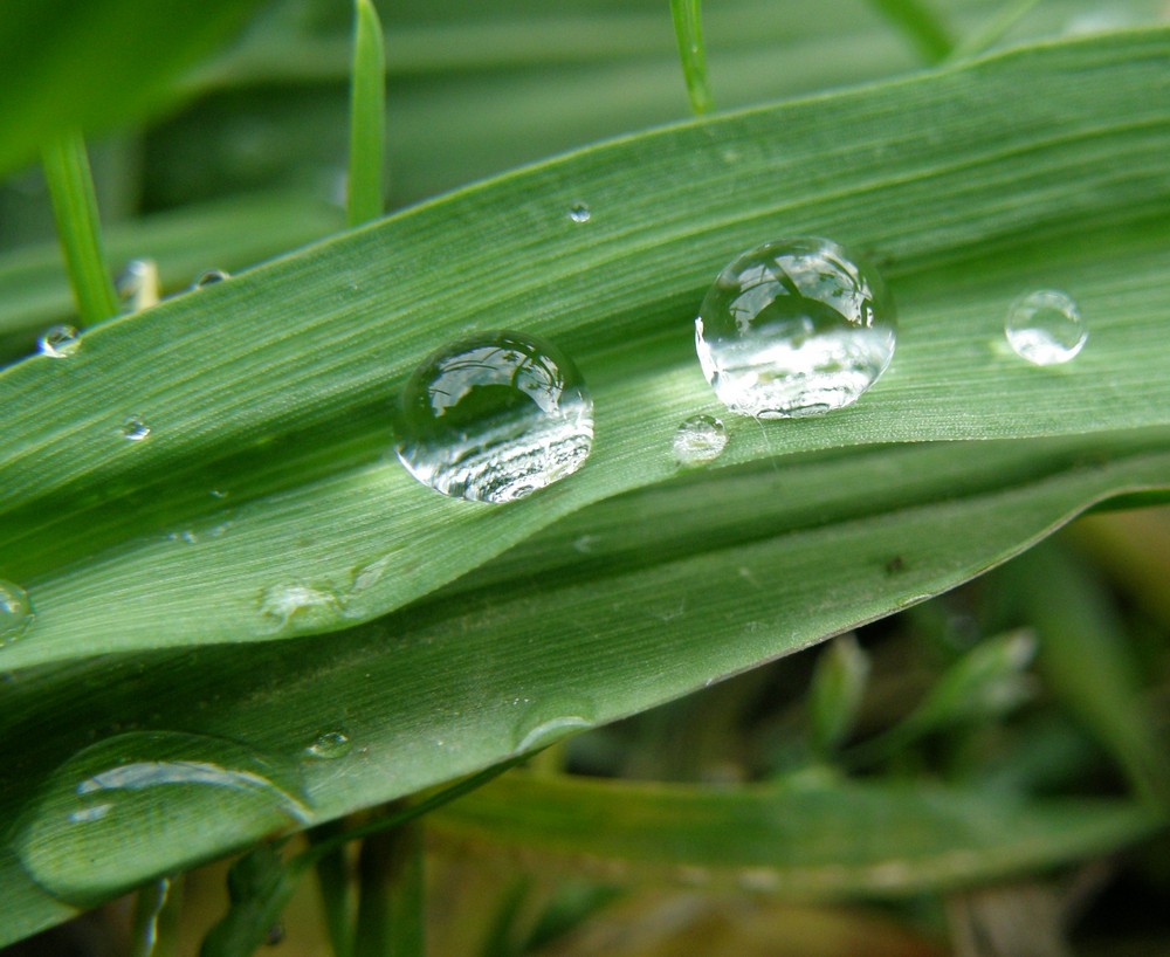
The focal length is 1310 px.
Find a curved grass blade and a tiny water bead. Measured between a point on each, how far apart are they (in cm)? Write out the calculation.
Curved grass blade: at (787, 833), depth ≈ 3.8 cm
Tiny water bead: at (151, 811), depth ≈ 2.7 cm
Difference across the image ≈ 1.5 cm
Depth difference = 3.8 - 2.7 = 1.1 cm
Straight-line distance = √(difference across the image² + depth difference²) = √(1.5² + 1.1²) = 1.9 cm
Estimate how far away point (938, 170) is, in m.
0.031
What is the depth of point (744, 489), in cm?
3.1
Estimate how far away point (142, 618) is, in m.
0.026
